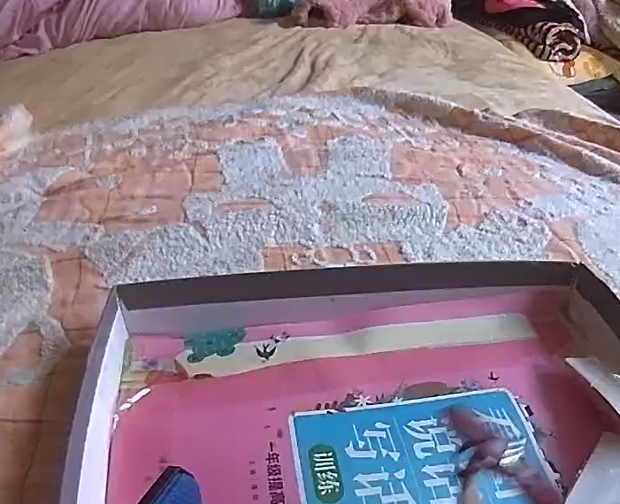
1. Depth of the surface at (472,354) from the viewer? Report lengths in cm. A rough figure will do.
31
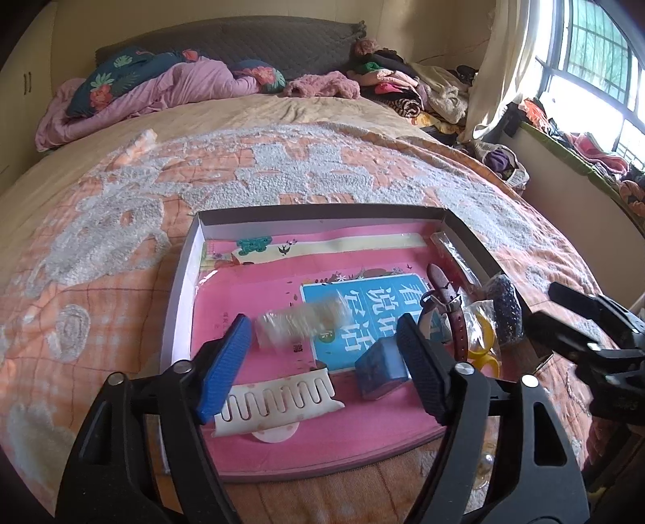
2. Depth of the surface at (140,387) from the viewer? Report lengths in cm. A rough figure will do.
6
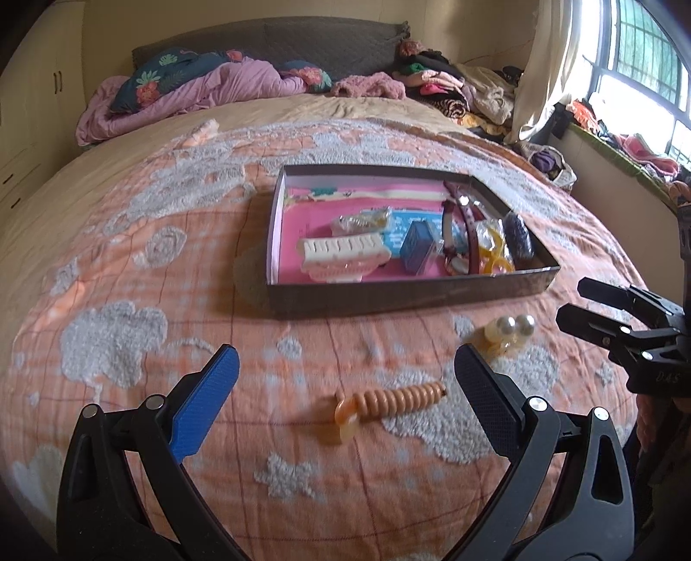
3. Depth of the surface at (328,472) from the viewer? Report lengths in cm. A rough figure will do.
13
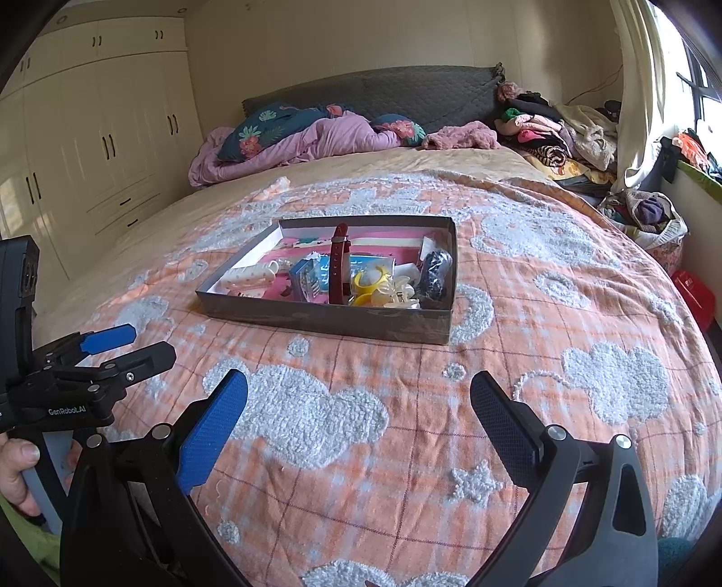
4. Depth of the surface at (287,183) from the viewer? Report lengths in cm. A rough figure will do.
85
